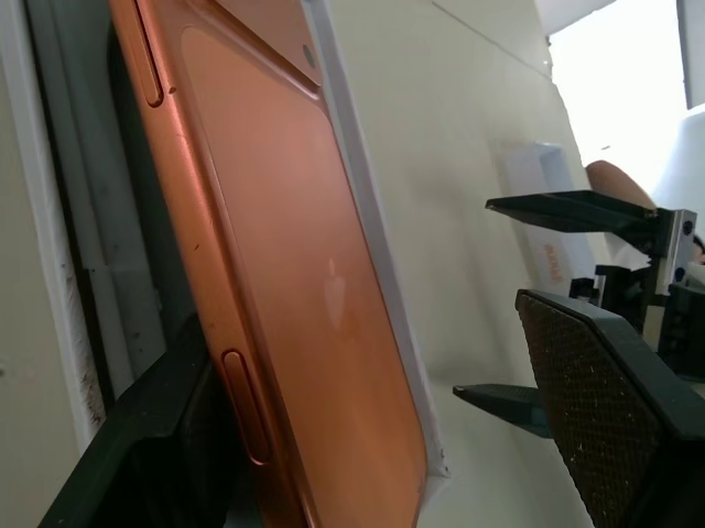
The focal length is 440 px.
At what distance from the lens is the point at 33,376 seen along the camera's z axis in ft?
0.25

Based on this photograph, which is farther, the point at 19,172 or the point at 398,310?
the point at 398,310

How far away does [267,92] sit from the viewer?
4.05 inches

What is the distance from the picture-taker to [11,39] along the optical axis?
8.4cm

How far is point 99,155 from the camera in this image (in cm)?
9.2

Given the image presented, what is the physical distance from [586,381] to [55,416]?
0.307 feet

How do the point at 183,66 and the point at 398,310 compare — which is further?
the point at 398,310

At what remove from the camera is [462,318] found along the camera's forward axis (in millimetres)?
218

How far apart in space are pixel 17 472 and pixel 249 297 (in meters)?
0.05

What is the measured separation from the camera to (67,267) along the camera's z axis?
0.272 ft

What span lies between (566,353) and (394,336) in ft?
0.26

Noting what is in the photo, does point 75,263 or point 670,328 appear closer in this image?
point 75,263

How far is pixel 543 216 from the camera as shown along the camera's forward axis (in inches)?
8.24

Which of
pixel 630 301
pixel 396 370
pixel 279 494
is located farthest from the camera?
pixel 630 301

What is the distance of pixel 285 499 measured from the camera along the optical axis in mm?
63

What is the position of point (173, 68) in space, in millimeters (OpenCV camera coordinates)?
(-27, -30, 65)

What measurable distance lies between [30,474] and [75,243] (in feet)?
0.14

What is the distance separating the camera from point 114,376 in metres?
0.08

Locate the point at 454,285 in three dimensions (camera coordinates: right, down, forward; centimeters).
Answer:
(5.1, 1.0, 22.0)

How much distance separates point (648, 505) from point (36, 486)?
0.10 metres

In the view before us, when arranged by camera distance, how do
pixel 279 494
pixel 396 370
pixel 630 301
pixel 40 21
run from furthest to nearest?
pixel 630 301
pixel 396 370
pixel 40 21
pixel 279 494

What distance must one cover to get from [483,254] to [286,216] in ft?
0.62

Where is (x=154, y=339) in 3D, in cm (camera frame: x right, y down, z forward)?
(-4.2, 1.6, 9.1)
